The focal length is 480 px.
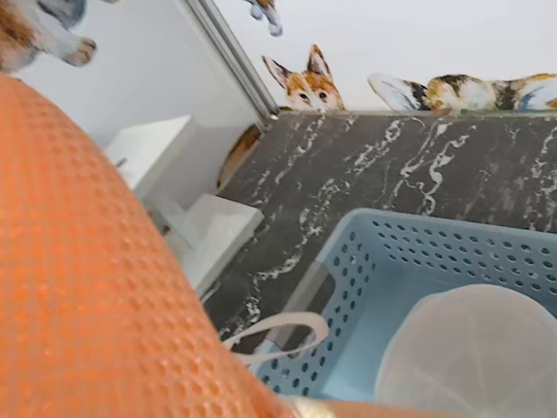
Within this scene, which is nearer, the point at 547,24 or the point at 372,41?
the point at 547,24

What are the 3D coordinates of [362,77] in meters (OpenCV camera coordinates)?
(0.135, -0.191, 0.741)

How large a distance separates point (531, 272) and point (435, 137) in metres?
0.28

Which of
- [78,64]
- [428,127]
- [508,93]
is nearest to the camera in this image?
[508,93]

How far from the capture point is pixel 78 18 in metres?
0.74

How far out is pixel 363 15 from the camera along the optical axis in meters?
0.65

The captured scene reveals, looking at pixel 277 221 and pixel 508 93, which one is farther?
pixel 277 221

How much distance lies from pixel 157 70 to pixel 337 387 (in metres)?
0.57

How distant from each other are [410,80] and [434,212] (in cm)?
23.4

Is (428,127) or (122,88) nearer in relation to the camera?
(428,127)

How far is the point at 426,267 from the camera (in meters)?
0.47

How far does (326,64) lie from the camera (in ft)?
2.53

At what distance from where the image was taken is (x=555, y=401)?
10.96 inches

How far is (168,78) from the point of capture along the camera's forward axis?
2.741ft

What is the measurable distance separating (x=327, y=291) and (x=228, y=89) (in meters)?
0.54

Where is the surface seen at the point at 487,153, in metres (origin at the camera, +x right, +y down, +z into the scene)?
(0.251, -0.061, 0.541)

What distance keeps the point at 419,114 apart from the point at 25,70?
0.53m

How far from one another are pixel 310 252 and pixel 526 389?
1.099 feet

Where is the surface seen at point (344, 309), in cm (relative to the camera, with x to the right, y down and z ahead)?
(6.8, 9.2, 47.4)

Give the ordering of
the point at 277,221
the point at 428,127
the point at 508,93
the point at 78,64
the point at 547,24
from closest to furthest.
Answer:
the point at 547,24 → the point at 508,93 → the point at 428,127 → the point at 277,221 → the point at 78,64

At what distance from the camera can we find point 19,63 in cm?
70.6

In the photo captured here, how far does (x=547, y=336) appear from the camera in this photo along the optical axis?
0.29 meters

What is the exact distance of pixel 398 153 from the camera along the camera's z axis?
0.64m
